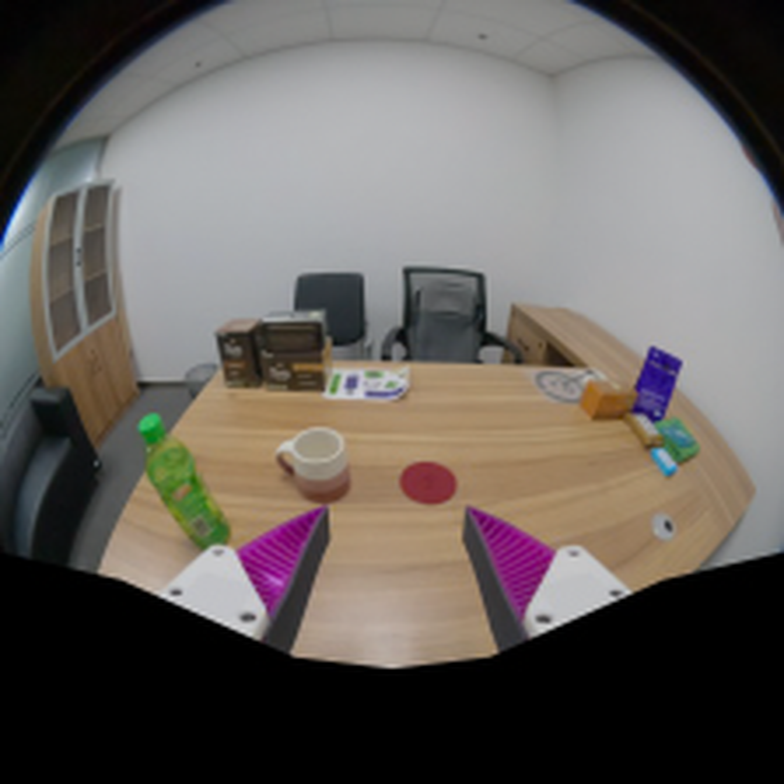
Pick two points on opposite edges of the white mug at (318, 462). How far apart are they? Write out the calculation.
True size: about 10.2 cm
Endpoints: (302, 436), (338, 496)
Size in the image = sqrt((338 - 302)^2 + (496 - 436)^2) = 70 px
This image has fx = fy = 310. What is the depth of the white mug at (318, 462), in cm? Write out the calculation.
Depth = focal length * true size / size in the image = 310 * 10.2 / 70 = 45.2 cm
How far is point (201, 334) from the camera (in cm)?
179.4
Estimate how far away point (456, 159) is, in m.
1.333
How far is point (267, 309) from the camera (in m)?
1.755
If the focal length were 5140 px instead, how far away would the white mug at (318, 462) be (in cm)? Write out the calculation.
Depth = focal length * true size / size in the image = 5140 * 10.2 / 70 = 749.0 cm
